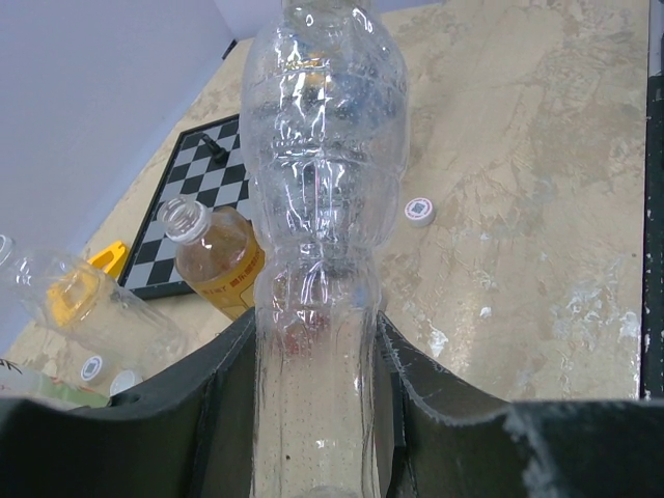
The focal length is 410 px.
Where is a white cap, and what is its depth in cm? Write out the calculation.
Location: (420, 213)
Opposite edges: (407, 218), (433, 205)
Apparent size = sqrt((433 - 407)^2 + (218 - 205)^2) = 29 px
True size: about 2.9 cm
Depth = focal length * true size / apparent size = 410 * 2.9 / 29 = 41.0 cm
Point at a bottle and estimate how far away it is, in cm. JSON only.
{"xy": [324, 123], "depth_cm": 10.8}
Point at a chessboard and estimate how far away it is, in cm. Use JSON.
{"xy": [205, 171], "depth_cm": 57.2}
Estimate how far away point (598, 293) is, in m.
0.31
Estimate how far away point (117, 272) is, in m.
0.55
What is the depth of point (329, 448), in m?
0.10
